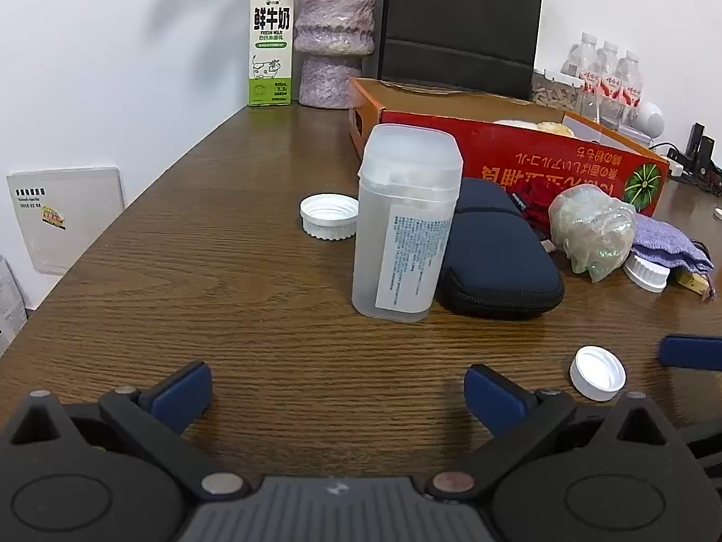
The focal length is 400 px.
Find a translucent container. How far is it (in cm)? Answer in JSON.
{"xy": [411, 170], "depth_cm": 15.4}
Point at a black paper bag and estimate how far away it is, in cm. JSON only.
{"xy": [461, 7], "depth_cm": 51.1}
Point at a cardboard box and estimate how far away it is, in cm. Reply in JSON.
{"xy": [505, 156], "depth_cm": 29.4}
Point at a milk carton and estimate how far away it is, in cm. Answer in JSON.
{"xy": [270, 48], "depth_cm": 57.6}
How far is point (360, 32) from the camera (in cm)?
54.5
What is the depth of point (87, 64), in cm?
66.3
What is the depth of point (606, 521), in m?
0.040
